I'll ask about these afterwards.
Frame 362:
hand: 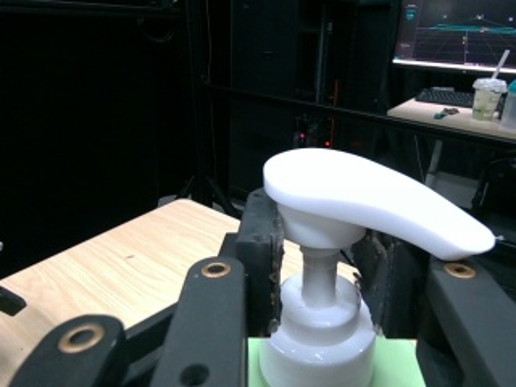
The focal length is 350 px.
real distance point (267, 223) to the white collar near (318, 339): 0.04 m.
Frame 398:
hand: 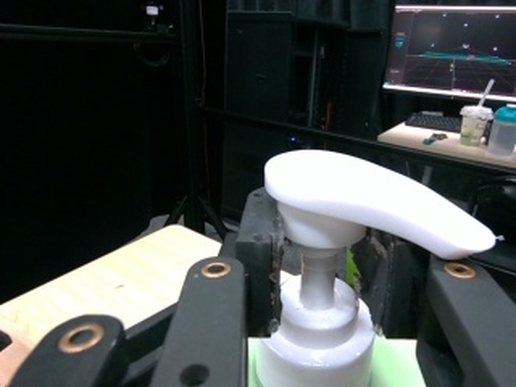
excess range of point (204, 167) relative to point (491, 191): 0.78 m.
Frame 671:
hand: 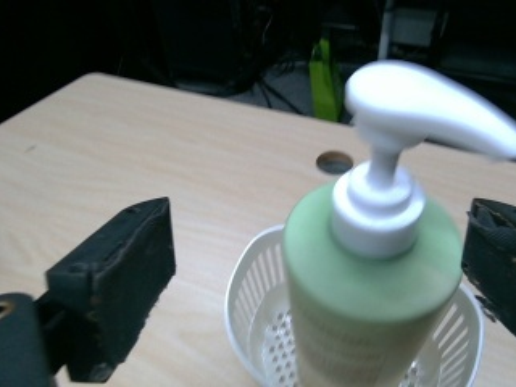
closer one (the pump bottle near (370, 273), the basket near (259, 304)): The pump bottle.
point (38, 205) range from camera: 0.47 m.
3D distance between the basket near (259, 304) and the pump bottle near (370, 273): 0.18 m.
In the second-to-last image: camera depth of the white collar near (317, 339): 0.09 m.
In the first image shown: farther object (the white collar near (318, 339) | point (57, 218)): Point (57, 218).
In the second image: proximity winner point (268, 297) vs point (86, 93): Point (268, 297).
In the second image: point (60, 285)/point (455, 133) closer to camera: Point (60, 285).
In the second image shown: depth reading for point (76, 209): 1.52 m.
